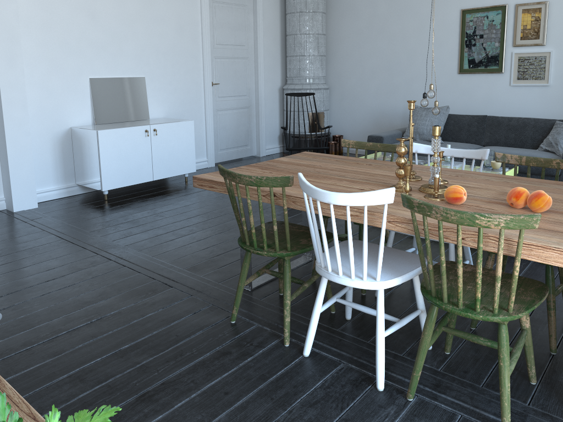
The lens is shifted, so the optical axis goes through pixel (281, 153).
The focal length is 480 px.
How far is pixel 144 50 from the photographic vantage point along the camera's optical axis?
5.70m

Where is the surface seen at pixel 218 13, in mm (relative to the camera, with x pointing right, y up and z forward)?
(-856, 1902, 6579)

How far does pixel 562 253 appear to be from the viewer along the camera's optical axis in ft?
4.95

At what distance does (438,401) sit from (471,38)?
5255mm

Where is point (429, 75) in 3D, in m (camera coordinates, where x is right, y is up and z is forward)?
(2.02, 1.07, 6.59)

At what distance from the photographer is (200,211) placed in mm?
4523

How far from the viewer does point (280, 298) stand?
2753mm

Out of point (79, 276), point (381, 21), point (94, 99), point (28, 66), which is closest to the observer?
point (79, 276)

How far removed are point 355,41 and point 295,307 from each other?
5364 mm

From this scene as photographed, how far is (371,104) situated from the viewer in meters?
7.23

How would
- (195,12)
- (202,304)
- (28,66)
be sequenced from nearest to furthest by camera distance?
(202,304)
(28,66)
(195,12)

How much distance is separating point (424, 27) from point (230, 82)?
2768 millimetres

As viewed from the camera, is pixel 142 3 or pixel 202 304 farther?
pixel 142 3

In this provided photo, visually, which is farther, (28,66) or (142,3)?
(142,3)

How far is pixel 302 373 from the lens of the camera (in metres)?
2.07

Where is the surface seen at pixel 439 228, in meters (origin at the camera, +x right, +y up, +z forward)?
(0.54, -0.26, 1.67)

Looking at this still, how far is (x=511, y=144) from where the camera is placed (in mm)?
5605

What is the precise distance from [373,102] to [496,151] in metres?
2.33

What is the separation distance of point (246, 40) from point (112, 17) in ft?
7.08

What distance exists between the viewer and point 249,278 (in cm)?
253

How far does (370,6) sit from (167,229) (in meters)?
4.67

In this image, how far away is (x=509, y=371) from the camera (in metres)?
1.69

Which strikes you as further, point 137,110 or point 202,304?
point 137,110
